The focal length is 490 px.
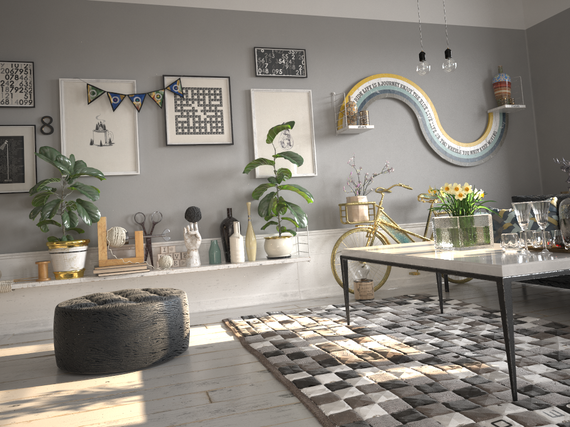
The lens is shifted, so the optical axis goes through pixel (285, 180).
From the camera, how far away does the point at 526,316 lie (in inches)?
121

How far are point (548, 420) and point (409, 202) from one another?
10.7 ft

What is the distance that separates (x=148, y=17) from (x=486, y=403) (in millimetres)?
3780

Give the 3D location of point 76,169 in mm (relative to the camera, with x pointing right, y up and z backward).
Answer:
(-1545, 79, -3651)

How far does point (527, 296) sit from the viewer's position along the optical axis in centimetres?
383

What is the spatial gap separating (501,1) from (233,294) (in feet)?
13.8

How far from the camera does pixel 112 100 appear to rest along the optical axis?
13.1 ft

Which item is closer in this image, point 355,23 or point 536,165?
point 355,23

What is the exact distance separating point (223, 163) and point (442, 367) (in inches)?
103

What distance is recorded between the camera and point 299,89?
15.0ft

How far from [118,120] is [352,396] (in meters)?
2.97

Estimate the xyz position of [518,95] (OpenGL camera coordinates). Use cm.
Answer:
(253, 92, -533)

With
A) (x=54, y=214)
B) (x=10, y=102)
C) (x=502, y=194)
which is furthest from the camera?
(x=502, y=194)

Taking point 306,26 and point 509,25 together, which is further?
point 509,25

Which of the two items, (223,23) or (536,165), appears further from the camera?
(536,165)

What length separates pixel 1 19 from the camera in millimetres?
3852

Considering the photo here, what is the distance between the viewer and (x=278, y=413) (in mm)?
1856

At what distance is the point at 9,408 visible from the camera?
2.09m

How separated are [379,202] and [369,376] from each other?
269 cm

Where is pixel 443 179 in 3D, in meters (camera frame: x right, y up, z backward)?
(1.59, 0.01, -4.94)

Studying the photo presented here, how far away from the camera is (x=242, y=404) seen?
6.46 feet

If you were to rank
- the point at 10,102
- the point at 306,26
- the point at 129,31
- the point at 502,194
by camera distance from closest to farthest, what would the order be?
1. the point at 10,102
2. the point at 129,31
3. the point at 306,26
4. the point at 502,194

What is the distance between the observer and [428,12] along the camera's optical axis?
507 centimetres
